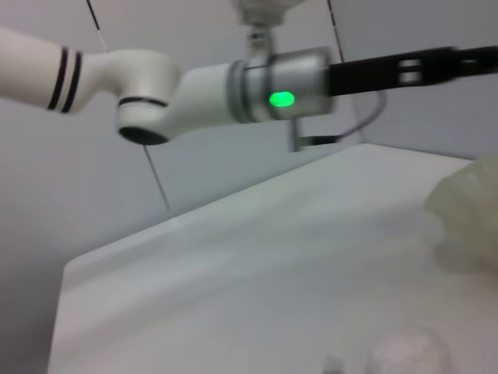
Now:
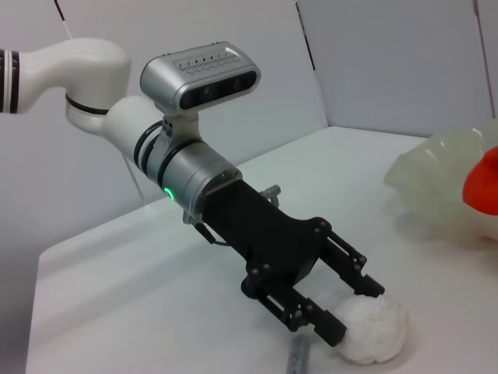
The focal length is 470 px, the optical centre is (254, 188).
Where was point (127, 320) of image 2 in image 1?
[149, 340]
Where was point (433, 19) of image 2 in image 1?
[478, 37]
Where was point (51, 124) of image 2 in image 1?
[83, 133]
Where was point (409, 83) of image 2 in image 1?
[449, 103]
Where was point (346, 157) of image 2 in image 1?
[380, 176]
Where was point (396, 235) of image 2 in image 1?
[435, 265]
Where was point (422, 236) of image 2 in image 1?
[463, 267]
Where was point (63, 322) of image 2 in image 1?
[85, 337]
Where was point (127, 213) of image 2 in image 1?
[153, 225]
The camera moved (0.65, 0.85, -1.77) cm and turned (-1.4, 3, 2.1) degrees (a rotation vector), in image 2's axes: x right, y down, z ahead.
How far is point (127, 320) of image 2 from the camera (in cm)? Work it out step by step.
Same point in image 1: (149, 340)
Lens distortion: small
With the camera's turn undone = (149, 340) rotated by (1.4, -3, -2.1) degrees = (129, 333)
Shift in y = 333 - 320 = 13 px
Pixels from centre = 333 - 188 = 145 px
Depth = (focal length * move down - pixels from centre * move ahead) / shift = (470 * 0.85 - 145 * (-1.77)) / 13 = (399.5 - (-256.65)) / 13 = 656.15 / 13 = 50.5 cm
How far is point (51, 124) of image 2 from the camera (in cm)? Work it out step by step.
Same point in image 1: (83, 133)
Lens distortion: small
With the camera's turn undone = (83, 133) rotated by (1.4, -3, -2.1) degrees = (52, 127)
Shift in y = 127 - 124 = 3 px, too small to triangulate
Depth: about 79.2 cm
